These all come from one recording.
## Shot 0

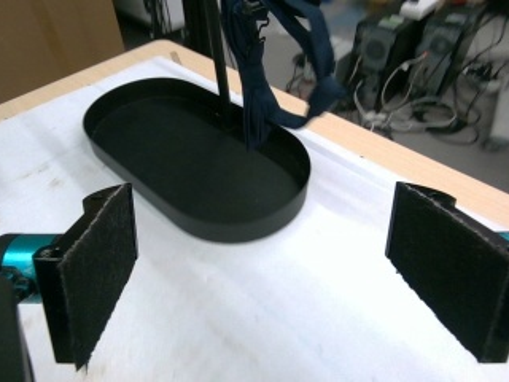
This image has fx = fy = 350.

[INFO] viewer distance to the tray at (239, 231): 11.5 in
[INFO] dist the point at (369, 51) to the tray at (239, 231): 53.2 in
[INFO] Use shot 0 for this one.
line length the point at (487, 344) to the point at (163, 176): 13.2 in
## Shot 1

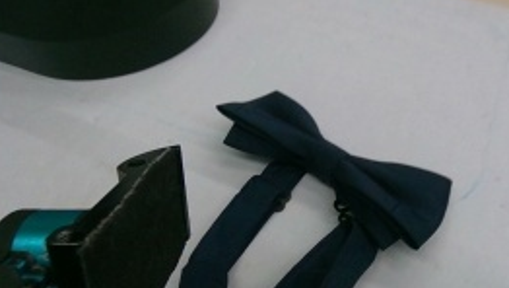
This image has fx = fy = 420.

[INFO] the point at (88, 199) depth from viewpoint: 8.6 in
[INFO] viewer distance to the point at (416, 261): 6.9 in
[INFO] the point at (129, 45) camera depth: 10.5 in
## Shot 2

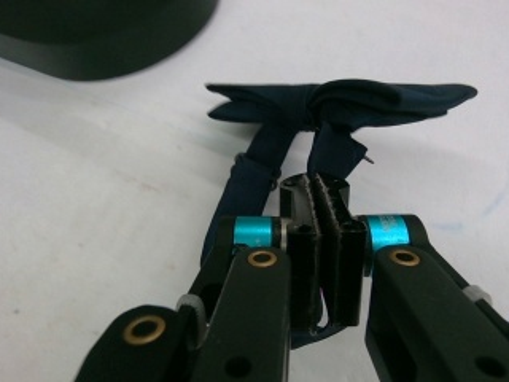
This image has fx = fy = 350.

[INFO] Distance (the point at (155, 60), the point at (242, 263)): 7.5 in
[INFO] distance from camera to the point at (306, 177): 4.7 in
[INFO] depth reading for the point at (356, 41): 8.5 in
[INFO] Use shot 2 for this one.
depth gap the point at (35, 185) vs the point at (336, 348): 2.3 in
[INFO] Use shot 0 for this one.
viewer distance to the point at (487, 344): 2.9 in
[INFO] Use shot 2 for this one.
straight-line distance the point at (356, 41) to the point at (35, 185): 8.1 in
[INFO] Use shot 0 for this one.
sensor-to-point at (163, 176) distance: 14.5 in
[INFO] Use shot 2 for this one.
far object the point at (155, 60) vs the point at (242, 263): The point at (155, 60)
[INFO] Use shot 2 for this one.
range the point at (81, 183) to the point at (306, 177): 5.2 in
